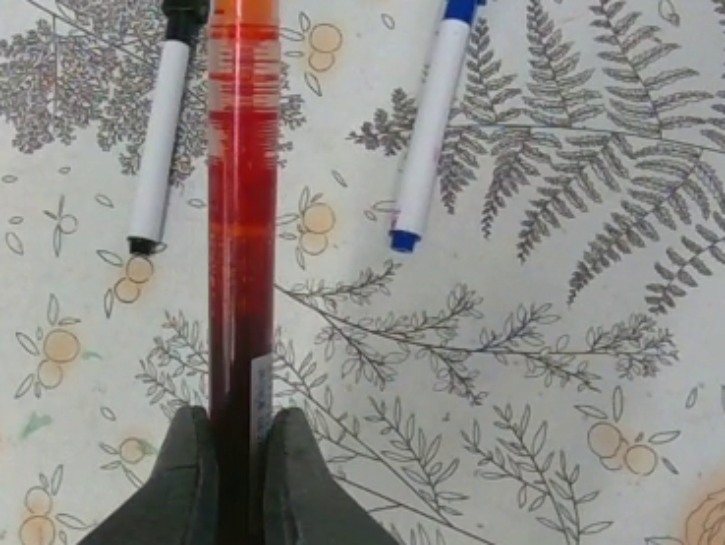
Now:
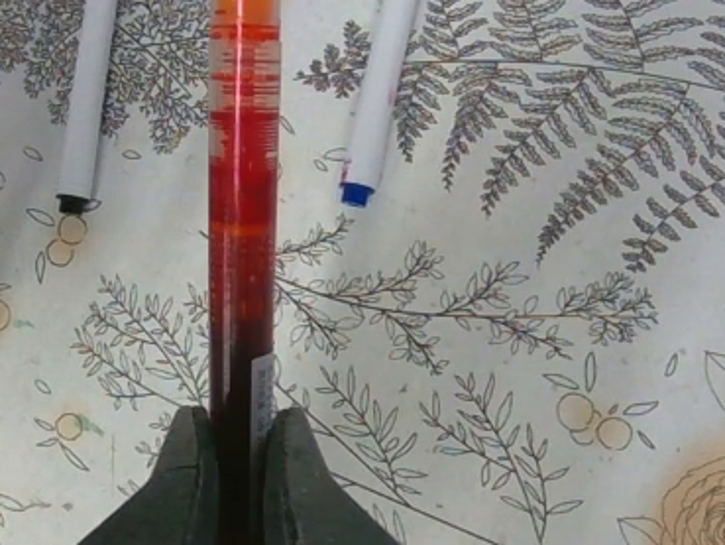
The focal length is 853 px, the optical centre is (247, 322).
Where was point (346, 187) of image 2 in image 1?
[395, 235]
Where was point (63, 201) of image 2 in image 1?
[132, 243]
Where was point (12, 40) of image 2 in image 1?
[88, 99]
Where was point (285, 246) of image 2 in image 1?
[338, 287]
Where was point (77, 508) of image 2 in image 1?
hidden
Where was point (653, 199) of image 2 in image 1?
[672, 249]
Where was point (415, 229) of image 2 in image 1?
[457, 273]
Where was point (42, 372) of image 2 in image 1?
[107, 400]
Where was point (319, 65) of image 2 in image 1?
[369, 127]
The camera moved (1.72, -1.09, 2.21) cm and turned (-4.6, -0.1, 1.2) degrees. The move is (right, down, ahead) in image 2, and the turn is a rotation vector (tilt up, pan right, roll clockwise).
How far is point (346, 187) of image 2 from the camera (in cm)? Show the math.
In image 1: (395, 235)
Lens distortion: small
Corrected for the turn = (395, 235) rotated by (4.6, 0.1, -1.2) degrees = (396, 162)
Disparity in x = 396 − 346 = 50 px
Pixels from centre = 396 − 247 = 149 px
Depth = (focal length × move right − pixels from centre × move ahead) ÷ disparity = (853 × 1.72 − 149 × 2.21) ÷ 50 = (1467.16 − 329.29) ÷ 50 = 1137.87 ÷ 50 = 22.8 cm
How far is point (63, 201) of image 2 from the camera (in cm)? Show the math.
In image 1: (132, 243)
Lens distortion: small
Corrected for the turn = (132, 243) rotated by (4.6, 0.1, -1.2) degrees = (130, 176)
Disparity in x = 130 − 63 = 67 px
Pixels from centre = 130 − 247 = -117 px
Depth = (focal length × move right − pixels from centre × move ahead) ÷ disparity = (853 × 1.72 − (-117) × 2.21) ÷ 67 = (1467.16 − (-258.57)) ÷ 67 = 1725.73 ÷ 67 = 25.8 cm
